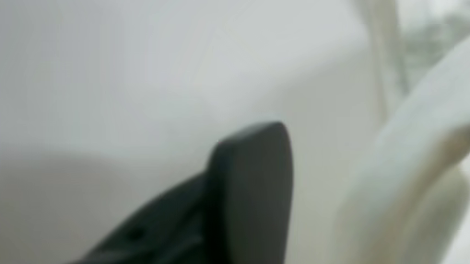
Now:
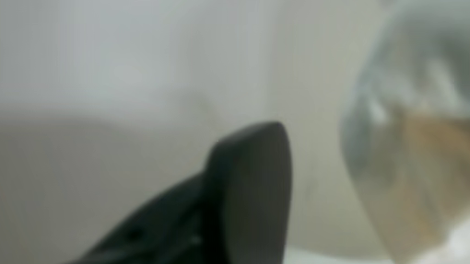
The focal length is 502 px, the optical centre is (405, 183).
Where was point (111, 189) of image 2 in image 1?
out of view
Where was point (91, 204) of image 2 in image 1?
out of view
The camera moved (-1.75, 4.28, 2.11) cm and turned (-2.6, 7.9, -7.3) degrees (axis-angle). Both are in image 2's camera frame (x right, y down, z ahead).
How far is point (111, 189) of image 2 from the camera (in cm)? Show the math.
In image 1: out of view, so can't triangulate
Depth ≈ 17.5 cm
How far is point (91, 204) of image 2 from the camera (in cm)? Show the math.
In image 1: out of view, so can't triangulate
Depth ≈ 17.4 cm
